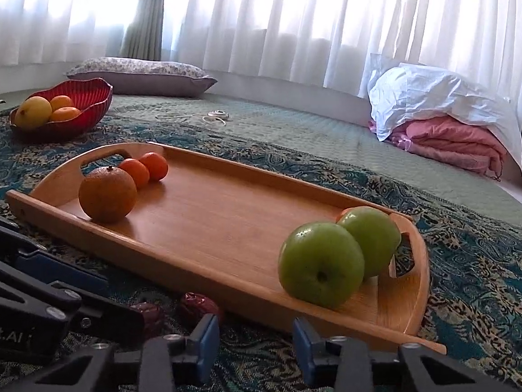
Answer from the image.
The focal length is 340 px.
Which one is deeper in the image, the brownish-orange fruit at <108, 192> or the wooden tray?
The wooden tray
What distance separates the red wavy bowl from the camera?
62.5 cm
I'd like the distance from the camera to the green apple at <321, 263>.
20.1 cm
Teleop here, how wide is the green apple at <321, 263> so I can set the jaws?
5.6 cm
